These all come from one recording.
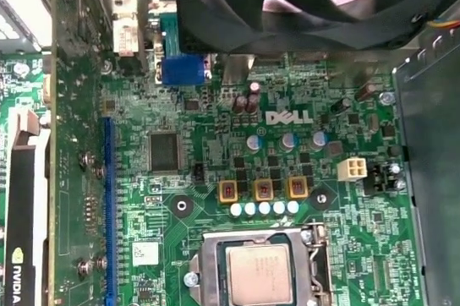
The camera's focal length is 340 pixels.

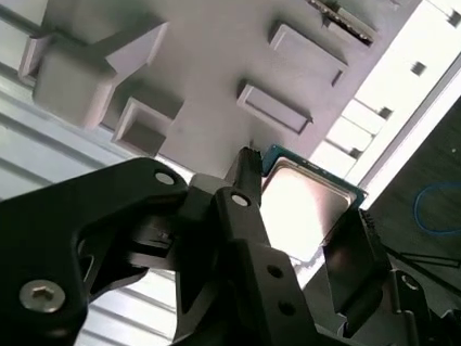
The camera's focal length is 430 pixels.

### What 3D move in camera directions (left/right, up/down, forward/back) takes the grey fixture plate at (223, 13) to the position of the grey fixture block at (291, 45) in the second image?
4.6 cm right, 2.2 cm down and 0.1 cm forward

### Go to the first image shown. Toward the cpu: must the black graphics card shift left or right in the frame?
right

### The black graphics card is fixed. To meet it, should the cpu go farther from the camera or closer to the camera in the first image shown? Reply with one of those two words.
closer

